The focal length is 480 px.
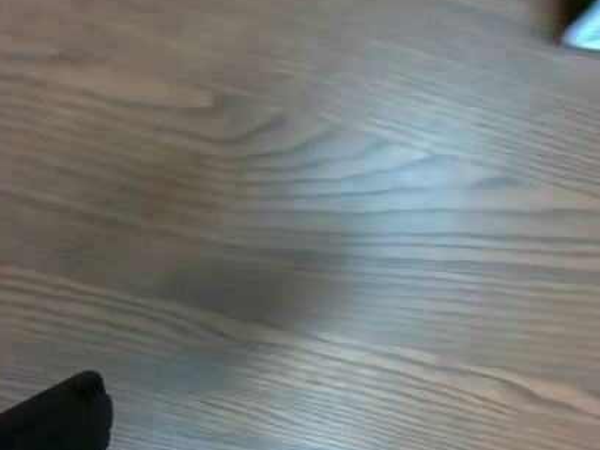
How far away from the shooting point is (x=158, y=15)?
271 mm

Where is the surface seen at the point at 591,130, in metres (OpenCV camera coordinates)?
(0.179, -0.059, 0.278)

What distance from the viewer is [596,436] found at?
0.29 meters

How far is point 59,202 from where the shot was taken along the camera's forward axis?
27.9cm

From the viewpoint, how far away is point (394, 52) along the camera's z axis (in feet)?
0.90

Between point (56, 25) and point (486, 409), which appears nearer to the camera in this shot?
point (56, 25)

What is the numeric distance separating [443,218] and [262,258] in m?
0.11

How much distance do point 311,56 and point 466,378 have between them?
0.22m

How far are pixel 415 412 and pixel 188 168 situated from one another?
0.20 m

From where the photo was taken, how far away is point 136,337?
0.936 feet

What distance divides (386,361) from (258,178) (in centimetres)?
13.4

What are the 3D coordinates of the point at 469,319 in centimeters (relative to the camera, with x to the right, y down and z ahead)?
(10.5, 5.9, 28.7)

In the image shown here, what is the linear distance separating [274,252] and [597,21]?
0.22 meters

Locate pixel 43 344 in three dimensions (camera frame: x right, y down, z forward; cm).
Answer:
(-14.6, 6.9, 28.5)

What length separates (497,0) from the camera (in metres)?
0.27

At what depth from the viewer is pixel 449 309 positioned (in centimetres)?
28.6

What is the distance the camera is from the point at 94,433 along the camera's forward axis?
95 mm

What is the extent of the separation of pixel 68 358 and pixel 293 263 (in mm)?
140

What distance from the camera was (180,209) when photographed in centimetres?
28.0
